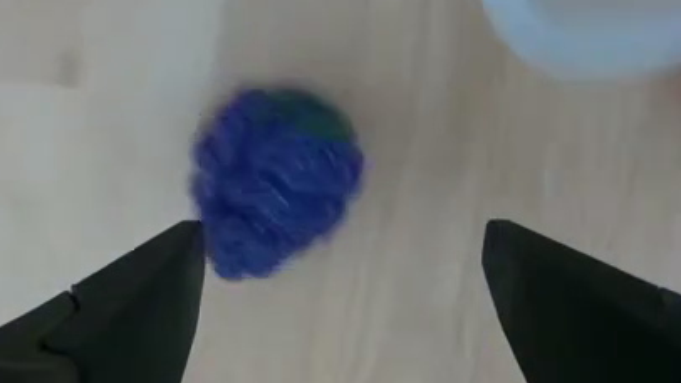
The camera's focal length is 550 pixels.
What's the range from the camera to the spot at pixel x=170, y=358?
0.086 m.
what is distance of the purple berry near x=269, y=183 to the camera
0.155 m.
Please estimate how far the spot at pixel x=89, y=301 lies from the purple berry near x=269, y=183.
0.088 m.
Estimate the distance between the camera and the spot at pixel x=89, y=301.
0.070 m.
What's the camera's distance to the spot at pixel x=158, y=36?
0.173 m.
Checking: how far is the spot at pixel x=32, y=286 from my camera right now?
0.198 m.
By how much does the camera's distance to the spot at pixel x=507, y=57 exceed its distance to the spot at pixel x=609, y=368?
0.097 m.
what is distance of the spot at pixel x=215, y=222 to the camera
0.162 m.
